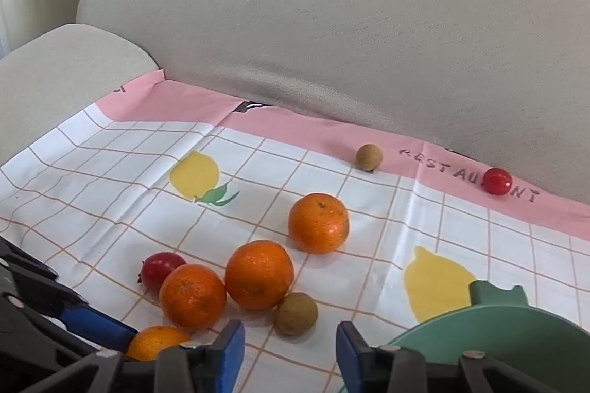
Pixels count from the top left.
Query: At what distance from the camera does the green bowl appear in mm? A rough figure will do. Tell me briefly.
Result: The green bowl sits about 176 mm away.
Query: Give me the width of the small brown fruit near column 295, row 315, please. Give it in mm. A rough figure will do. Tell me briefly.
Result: Looks like 30 mm.
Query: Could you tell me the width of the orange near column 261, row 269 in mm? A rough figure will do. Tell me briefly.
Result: Something like 44 mm.
